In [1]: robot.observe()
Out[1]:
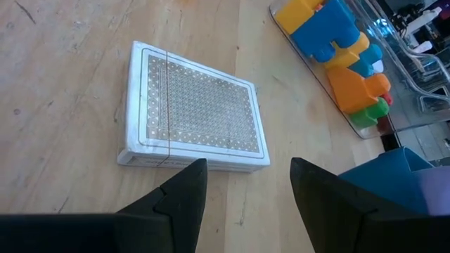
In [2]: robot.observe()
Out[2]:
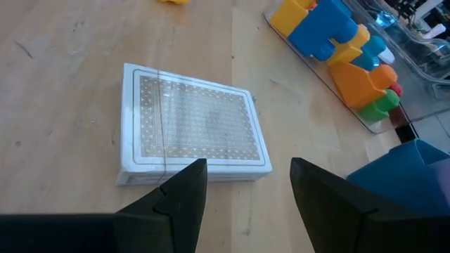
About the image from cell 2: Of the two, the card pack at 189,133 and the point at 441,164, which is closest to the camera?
The card pack at 189,133.
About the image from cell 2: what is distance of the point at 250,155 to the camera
0.145 metres.
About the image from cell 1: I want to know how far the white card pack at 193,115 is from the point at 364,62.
0.310 metres.
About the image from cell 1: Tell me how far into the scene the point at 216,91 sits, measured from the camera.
0.149 metres.
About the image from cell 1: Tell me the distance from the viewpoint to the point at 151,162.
0.115 metres.
